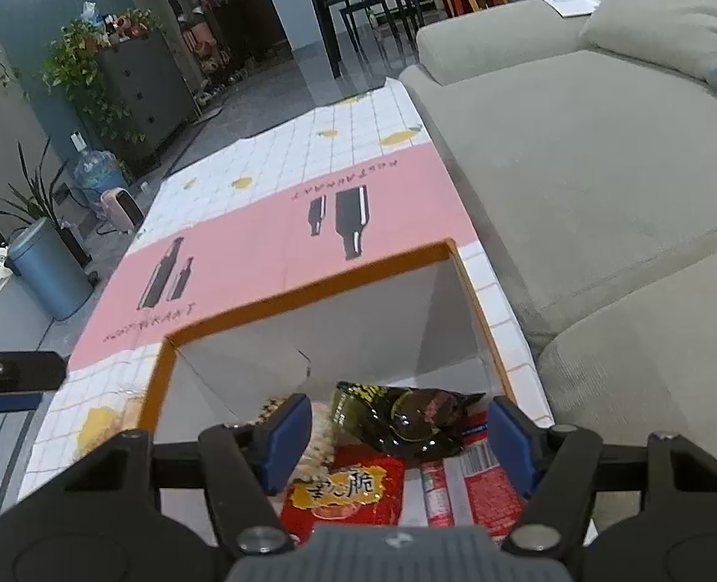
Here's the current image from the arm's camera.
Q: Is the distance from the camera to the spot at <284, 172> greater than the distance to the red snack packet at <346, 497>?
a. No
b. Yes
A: b. Yes
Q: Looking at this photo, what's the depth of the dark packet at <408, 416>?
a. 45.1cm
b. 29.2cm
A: b. 29.2cm
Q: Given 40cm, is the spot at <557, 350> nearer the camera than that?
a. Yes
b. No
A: a. Yes
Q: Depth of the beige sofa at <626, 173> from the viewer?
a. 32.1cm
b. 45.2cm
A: b. 45.2cm
